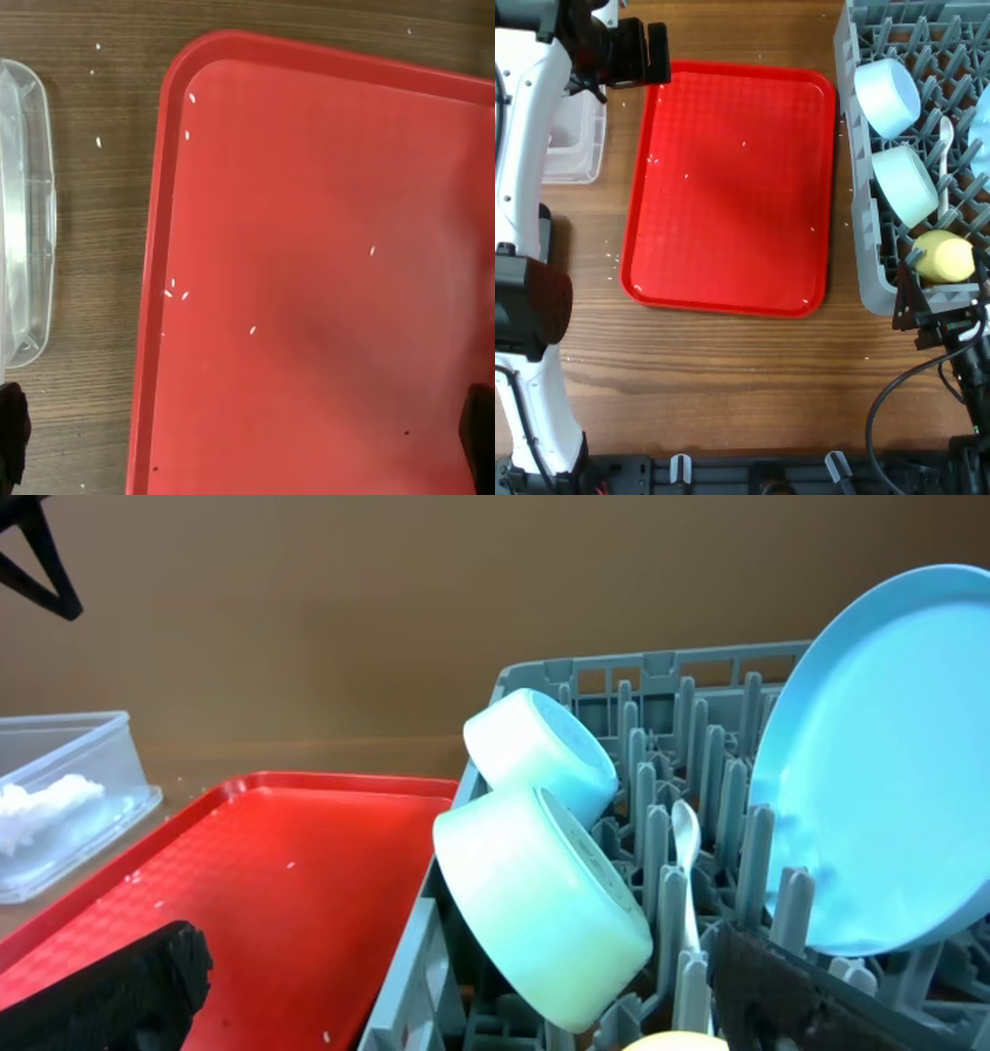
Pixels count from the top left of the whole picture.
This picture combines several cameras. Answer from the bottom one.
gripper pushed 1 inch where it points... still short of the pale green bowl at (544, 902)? Yes.
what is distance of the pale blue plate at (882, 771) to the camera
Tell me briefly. Approximately 11.0 inches.
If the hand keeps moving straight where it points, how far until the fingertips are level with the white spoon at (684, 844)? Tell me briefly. 8.2 inches from the fingertips.
